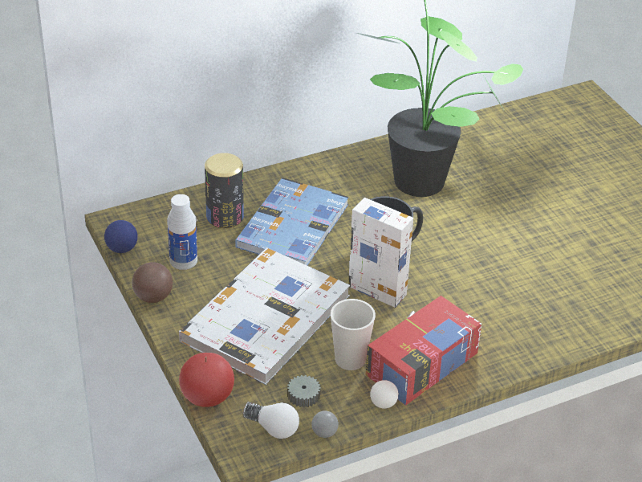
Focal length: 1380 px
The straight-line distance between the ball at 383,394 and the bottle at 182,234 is 0.45 metres.
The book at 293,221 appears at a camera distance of 2.42 metres.
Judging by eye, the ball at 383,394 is 2.08 metres from the camera.
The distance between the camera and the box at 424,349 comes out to 2.12 metres.
